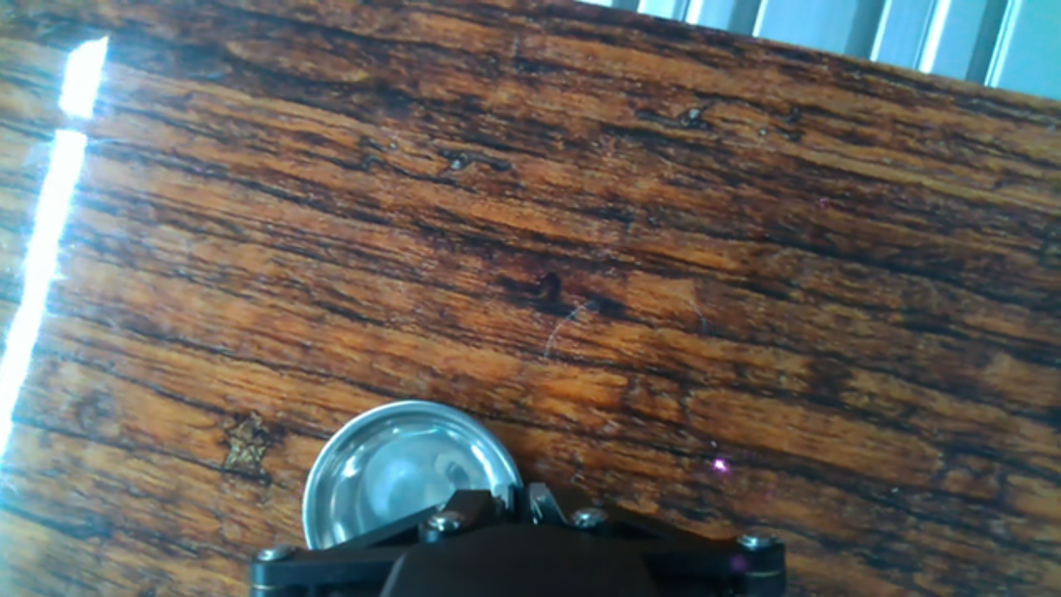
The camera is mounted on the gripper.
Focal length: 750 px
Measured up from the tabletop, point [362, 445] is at 3.1 cm.
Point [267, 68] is 0.0 cm above the tabletop.
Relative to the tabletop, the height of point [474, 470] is 3.0 cm.
